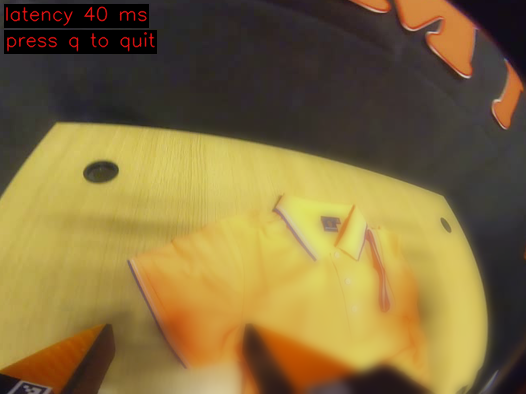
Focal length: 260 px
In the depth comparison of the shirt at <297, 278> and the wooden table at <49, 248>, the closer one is the wooden table.
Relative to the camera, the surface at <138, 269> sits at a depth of 25cm.
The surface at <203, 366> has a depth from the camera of 20cm.
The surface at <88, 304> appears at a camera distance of 20cm.
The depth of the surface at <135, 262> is 25cm.
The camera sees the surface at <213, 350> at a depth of 21cm.
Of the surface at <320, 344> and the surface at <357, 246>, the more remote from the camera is the surface at <357, 246>.
